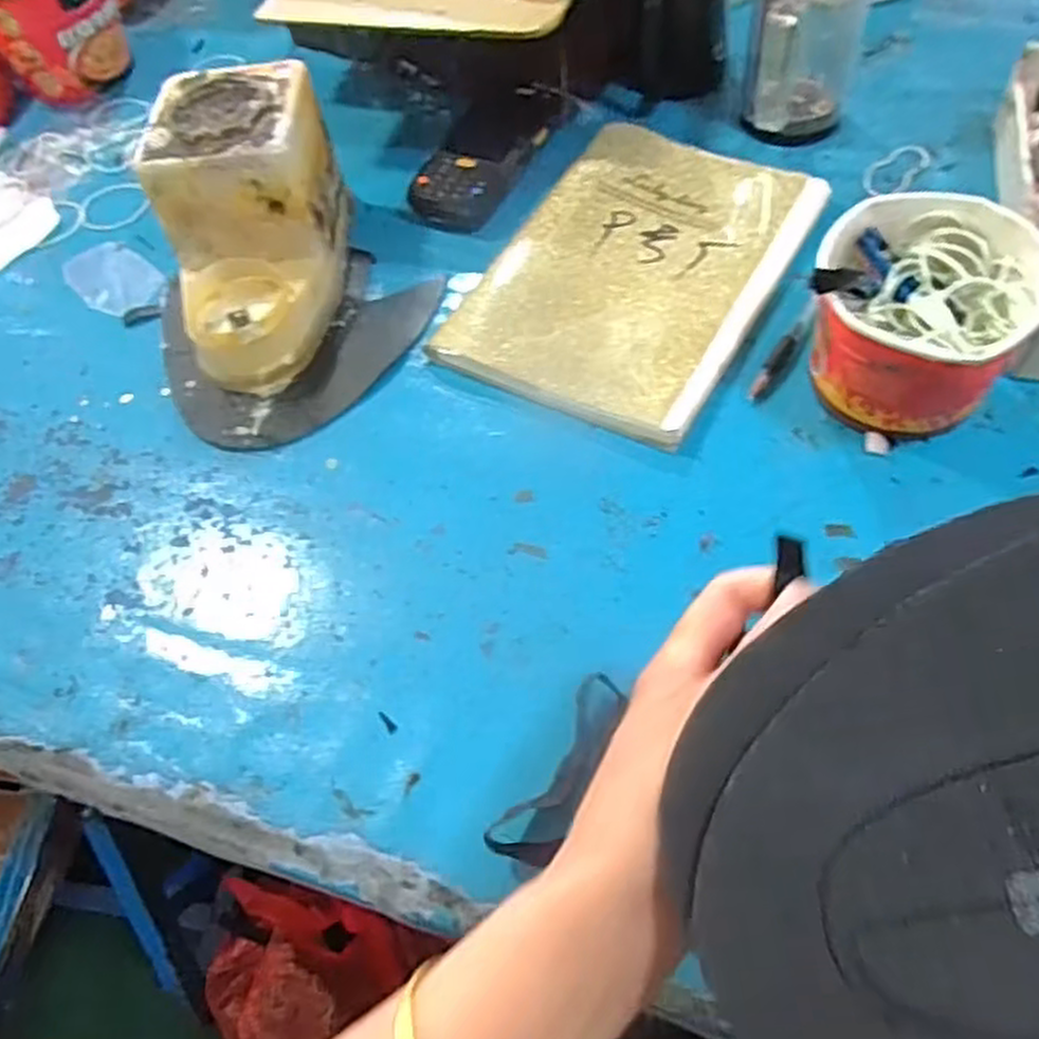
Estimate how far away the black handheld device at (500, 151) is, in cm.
64.0
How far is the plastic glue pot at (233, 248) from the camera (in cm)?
55.2
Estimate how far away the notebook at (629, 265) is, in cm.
55.7
